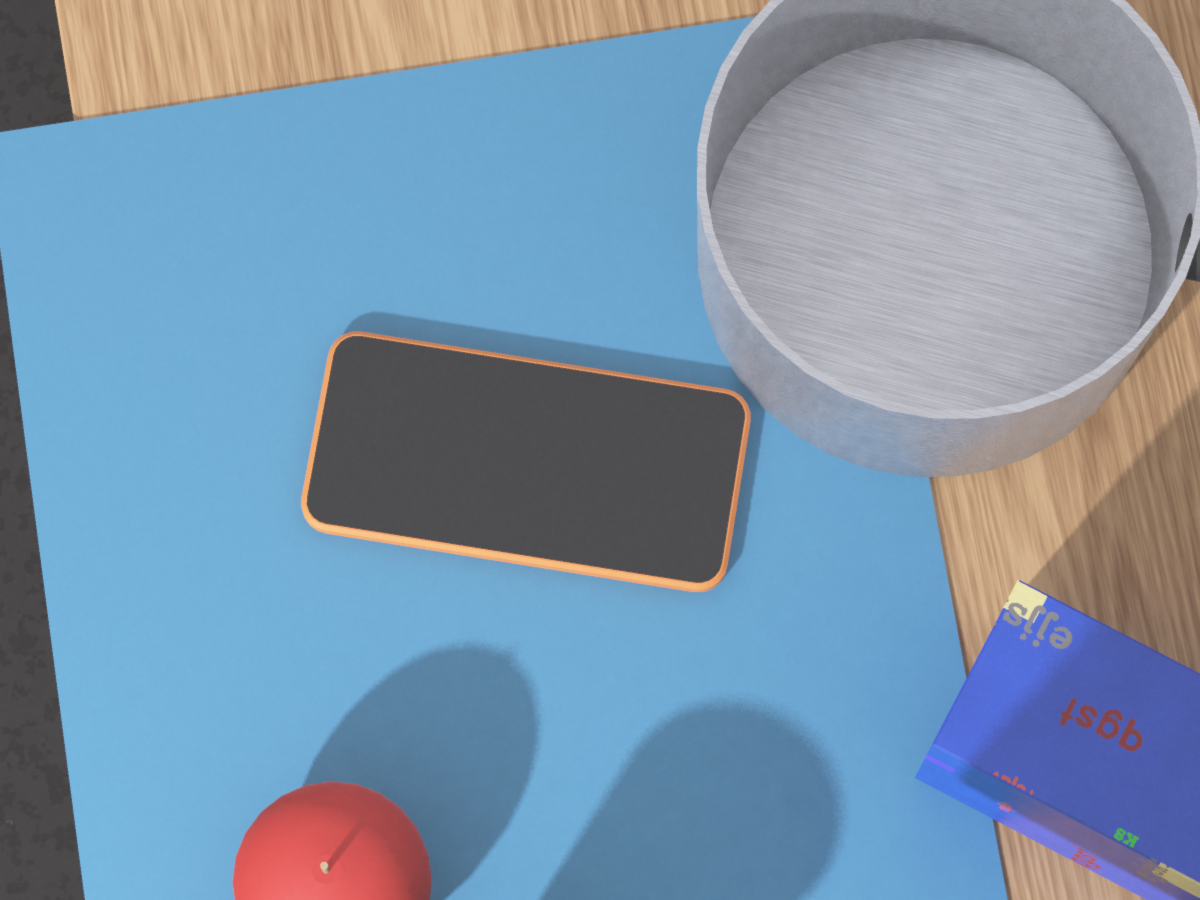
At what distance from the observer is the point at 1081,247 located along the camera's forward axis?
53.90 inches

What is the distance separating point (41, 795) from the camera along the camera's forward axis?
6.388 ft

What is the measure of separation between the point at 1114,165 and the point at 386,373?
271 millimetres

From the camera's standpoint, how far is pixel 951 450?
4.297ft

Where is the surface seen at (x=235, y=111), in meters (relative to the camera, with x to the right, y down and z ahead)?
(-0.131, -0.122, 1.385)

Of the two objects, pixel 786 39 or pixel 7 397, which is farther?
pixel 7 397

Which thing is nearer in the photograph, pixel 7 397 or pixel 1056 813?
pixel 1056 813

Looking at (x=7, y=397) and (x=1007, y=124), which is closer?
(x=1007, y=124)

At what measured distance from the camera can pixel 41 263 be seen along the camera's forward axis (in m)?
1.37

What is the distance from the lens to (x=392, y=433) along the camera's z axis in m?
1.35

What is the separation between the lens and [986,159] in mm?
1377

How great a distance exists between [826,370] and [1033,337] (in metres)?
0.07

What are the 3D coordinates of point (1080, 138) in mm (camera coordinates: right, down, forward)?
(172, -112, 1379)

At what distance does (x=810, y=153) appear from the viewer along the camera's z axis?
1377mm

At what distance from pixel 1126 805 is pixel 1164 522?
0.445 feet

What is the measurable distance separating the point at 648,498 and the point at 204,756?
0.585ft

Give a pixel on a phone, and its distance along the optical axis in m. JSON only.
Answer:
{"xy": [526, 461], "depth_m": 1.346}

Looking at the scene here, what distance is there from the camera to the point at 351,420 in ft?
4.43
